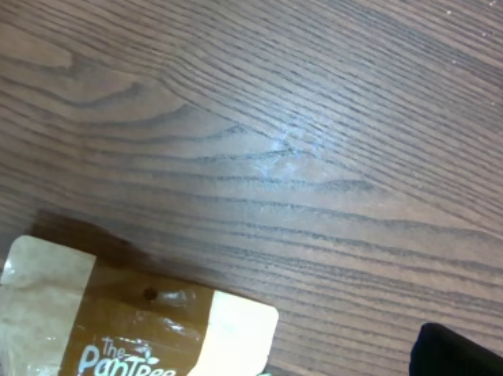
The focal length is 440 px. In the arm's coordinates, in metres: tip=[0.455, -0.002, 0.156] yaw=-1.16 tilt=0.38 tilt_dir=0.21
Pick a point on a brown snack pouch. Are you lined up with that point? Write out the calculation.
Brown snack pouch: at (133, 348)
Spot straight below the gripper: (173, 223)
Gap right in the image: about -0.021 m
Gap up in the image: about -0.061 m
Image right, in the arm's axes = (cos(yaw), sin(yaw)) = (cos(-1.16), sin(-1.16)) = (0.399, -0.917)
Image up, in the arm's axes = (-sin(yaw), cos(yaw)) = (0.917, 0.399)
Move = gap right * image right + gap up * image up = -0.021 * (0.399, -0.917) + (-0.061) * (0.917, 0.399) = (-0.064, -0.005) m
New position = tip + move = (0.455, -0.002) + (-0.064, -0.005) = (0.391, -0.007) m
Length of the move = sqrt((-0.064)^2 + (-0.005)^2) = 0.064 m
Lined up (within 0.02 m)? 0.064 >= 0.02, so no
